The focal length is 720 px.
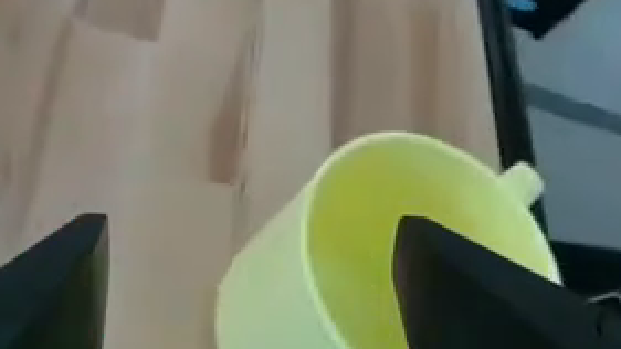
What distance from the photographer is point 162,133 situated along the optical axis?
0.988 feet

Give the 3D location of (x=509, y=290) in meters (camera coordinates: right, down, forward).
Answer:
(0.022, 0.013, 0.085)

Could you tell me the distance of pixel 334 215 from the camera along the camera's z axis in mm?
256

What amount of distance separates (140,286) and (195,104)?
8.9cm

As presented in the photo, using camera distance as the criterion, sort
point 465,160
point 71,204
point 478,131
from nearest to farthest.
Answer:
point 465,160 < point 71,204 < point 478,131

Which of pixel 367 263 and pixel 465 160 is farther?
pixel 367 263

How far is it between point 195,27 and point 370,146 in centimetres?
14.7

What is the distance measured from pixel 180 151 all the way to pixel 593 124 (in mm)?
1788

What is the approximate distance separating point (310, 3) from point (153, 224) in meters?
0.159

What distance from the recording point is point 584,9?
2145 mm

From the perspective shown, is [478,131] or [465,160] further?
[478,131]

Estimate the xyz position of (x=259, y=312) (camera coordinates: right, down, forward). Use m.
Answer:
(-0.017, 0.044, 0.236)

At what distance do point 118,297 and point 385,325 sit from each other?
10.2 cm

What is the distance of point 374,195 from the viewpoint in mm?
246

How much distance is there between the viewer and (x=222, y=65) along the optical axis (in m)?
0.333

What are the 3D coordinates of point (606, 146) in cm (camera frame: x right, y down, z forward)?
(72.2, -7.4, 190.0)

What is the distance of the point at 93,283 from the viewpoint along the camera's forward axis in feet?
0.291

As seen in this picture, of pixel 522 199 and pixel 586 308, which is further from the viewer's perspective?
pixel 522 199

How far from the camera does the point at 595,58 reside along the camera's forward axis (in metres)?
2.055

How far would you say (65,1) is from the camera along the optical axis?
1.019ft

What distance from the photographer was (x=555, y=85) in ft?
6.342

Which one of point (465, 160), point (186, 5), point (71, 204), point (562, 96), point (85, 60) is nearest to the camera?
point (465, 160)

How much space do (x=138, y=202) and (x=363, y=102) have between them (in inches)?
5.15
